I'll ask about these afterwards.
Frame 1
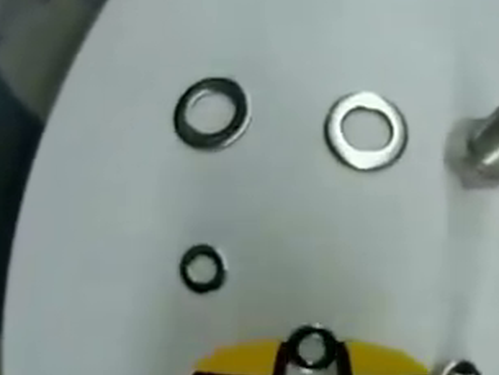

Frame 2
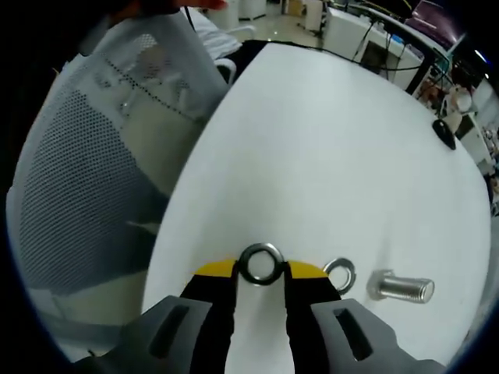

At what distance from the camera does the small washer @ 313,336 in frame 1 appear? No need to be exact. 5 inches.
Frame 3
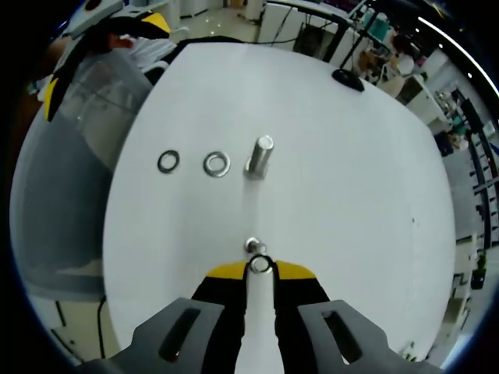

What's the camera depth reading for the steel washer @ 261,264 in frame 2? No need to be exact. 5 inches.
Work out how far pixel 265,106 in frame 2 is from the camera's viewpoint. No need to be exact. 7 inches.
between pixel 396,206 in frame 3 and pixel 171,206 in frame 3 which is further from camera Pixel 396,206 in frame 3.
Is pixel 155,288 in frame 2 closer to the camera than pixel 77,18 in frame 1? Yes.
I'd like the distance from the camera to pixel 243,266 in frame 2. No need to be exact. 5 inches.
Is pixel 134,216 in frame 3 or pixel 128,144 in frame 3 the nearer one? Pixel 134,216 in frame 3.
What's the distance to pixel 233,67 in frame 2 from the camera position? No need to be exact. 15 inches.
